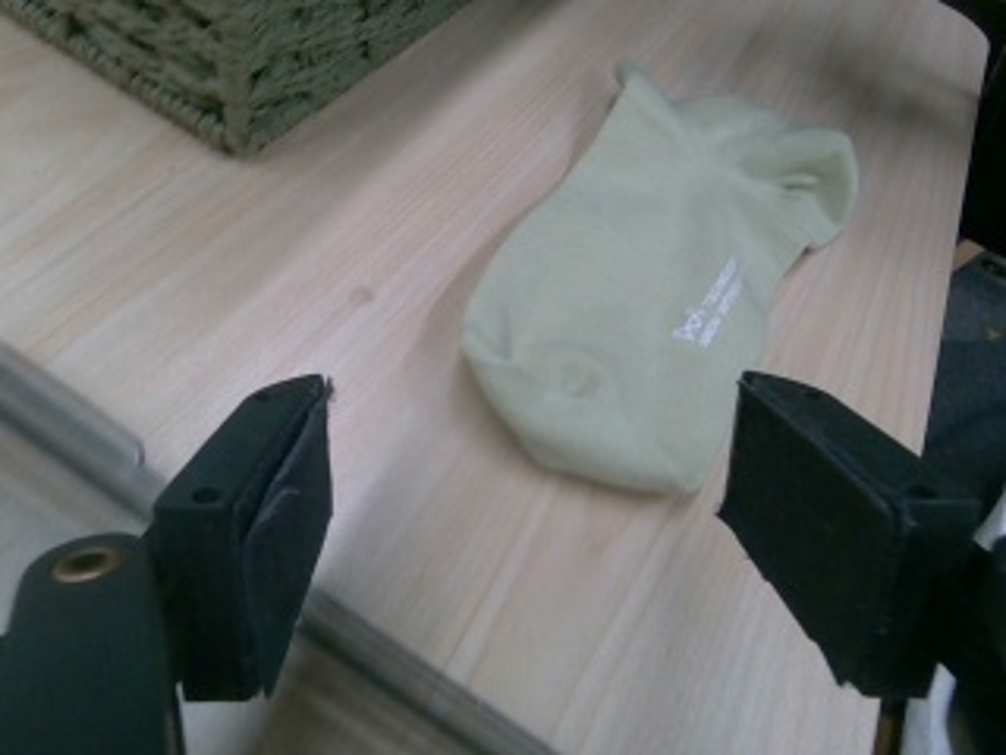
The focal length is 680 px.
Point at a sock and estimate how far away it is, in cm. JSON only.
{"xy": [655, 297], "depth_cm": 19.9}
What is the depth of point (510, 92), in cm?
23.3
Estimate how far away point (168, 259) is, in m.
0.163
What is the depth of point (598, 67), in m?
0.255
